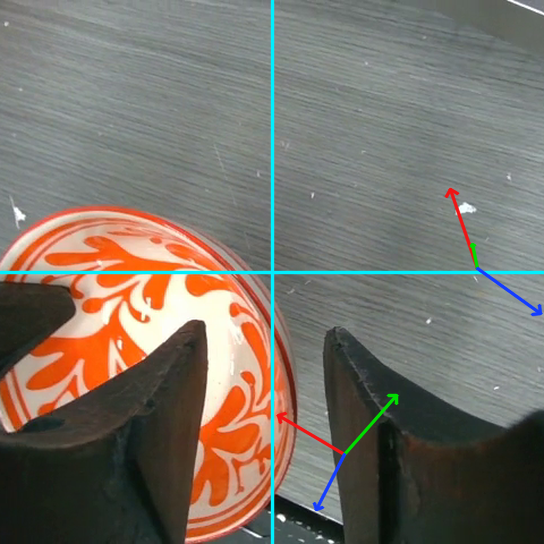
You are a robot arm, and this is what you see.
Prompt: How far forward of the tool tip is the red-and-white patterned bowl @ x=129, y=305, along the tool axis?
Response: 33 millimetres

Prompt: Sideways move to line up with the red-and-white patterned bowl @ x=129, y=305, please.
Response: 53 millimetres left

